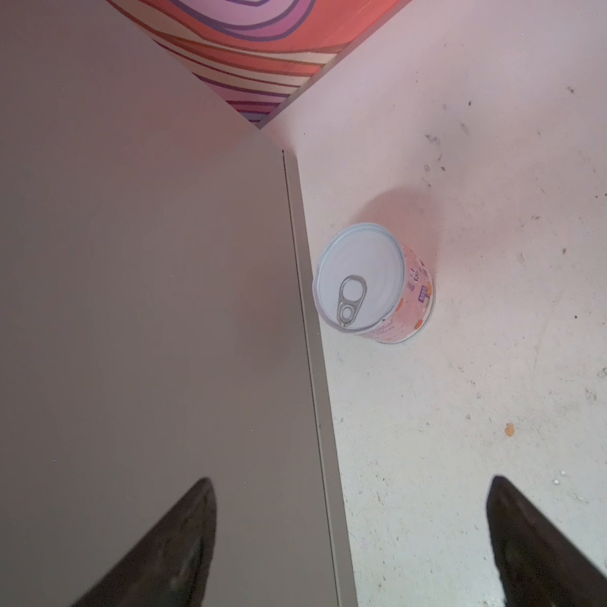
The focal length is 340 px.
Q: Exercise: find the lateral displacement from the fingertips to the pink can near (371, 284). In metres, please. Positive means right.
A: 0.020
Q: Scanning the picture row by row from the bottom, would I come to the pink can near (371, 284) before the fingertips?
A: no
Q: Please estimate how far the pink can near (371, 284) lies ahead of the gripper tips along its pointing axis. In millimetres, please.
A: 152
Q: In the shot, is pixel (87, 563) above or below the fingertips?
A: below
